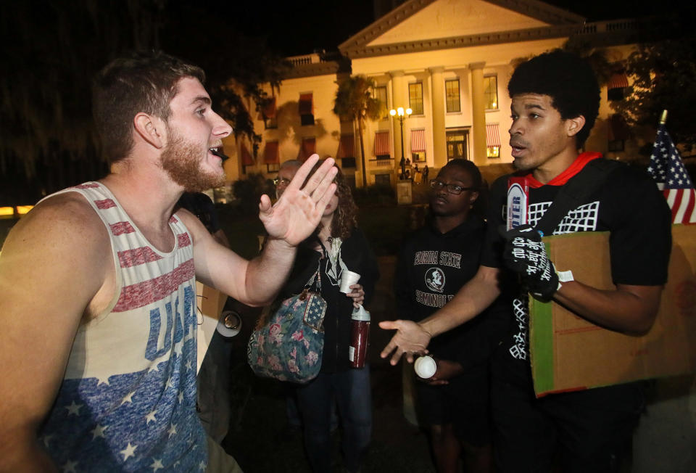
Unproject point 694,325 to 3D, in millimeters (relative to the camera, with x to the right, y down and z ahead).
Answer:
(1661, 425, 2018)

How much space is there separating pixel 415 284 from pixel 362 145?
32.8m

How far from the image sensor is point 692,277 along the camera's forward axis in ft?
6.57

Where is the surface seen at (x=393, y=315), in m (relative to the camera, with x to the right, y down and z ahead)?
(0.68, 1.18, 6.29)

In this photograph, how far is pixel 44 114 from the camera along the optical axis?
11258mm

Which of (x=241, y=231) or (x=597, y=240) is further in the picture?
(x=241, y=231)

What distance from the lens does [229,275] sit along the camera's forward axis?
2.14 meters

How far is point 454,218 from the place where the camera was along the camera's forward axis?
3229 millimetres

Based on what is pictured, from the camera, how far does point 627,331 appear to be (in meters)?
1.92

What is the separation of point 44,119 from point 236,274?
12.3 metres

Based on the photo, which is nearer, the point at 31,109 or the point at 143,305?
the point at 143,305

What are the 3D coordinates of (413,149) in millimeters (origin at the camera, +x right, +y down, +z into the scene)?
(5662, -7539, 36375)

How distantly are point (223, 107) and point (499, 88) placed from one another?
924 inches

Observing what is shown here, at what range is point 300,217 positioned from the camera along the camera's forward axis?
1.94 m

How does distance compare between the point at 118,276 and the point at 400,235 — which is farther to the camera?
the point at 400,235

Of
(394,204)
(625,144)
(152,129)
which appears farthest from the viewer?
(625,144)

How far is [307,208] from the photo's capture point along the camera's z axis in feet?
6.40

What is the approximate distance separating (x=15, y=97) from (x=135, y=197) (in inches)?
492

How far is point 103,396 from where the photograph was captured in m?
1.45

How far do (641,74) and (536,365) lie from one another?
29179 mm

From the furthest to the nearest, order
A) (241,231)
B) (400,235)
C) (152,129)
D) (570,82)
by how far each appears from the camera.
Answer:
(241,231), (400,235), (570,82), (152,129)

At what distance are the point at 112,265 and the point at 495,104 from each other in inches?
1531

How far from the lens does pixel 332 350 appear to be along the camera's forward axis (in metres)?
2.91
